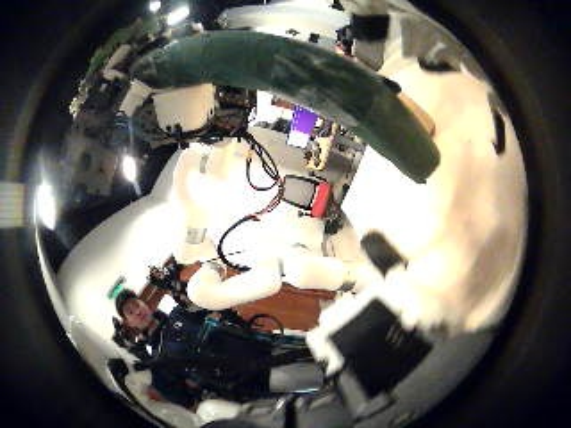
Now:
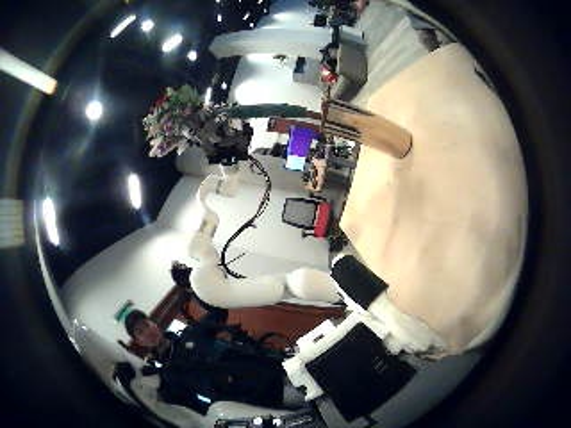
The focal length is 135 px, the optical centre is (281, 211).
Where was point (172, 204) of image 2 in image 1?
[166, 176]
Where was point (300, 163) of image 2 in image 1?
[303, 140]
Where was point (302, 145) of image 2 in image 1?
[307, 121]
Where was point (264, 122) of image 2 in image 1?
[268, 98]
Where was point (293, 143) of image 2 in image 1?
[298, 118]
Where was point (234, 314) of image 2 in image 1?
hidden
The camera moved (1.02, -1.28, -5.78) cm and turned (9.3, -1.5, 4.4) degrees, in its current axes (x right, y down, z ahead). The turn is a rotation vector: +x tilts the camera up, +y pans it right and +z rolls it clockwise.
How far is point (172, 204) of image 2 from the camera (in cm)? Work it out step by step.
Match in image 1: (166, 176)
Lens distortion: too large to triangulate
Depth by eye ≈ 220.3 cm
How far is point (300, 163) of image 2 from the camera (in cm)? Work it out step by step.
Match in image 1: (303, 140)
Lens distortion: too large to triangulate
Depth by eye ≈ 216.0 cm
